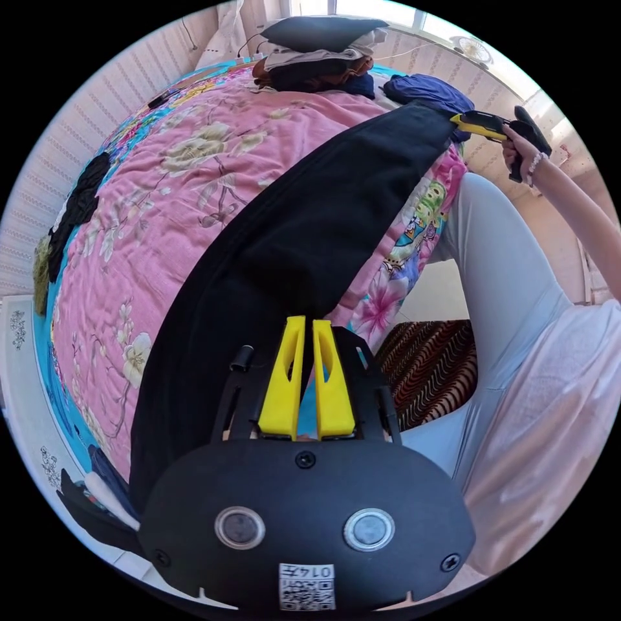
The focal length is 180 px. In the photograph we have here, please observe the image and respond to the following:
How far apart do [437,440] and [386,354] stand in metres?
0.457

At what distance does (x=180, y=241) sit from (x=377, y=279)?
292 millimetres

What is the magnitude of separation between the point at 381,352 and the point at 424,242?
1.681ft

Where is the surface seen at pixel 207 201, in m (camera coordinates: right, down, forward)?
(-0.162, -0.178, 0.221)

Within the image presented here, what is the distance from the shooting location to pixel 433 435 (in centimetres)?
21.9

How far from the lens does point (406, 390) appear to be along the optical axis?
1.323ft

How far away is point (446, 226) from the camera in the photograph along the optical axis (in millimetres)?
304

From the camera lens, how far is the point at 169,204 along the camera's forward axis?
23.0 cm

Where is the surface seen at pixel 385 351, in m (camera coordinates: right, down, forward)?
(0.290, 0.136, 0.673)

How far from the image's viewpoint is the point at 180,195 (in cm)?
22.8

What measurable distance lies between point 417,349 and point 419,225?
362mm

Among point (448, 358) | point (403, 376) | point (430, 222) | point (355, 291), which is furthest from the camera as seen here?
point (403, 376)

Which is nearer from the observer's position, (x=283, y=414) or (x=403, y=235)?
(x=283, y=414)

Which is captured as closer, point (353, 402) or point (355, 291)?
point (353, 402)

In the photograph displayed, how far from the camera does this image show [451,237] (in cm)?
29.7

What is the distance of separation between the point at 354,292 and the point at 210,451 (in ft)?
0.653

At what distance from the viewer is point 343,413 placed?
66mm

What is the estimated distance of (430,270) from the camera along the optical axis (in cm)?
79.4

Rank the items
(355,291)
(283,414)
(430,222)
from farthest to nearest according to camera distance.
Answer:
(430,222) → (355,291) → (283,414)

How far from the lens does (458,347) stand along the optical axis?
12.59 inches

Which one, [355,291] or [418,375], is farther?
[418,375]

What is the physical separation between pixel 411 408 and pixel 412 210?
397 millimetres

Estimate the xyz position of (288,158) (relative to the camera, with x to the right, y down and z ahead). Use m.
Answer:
(-0.036, -0.244, 0.216)
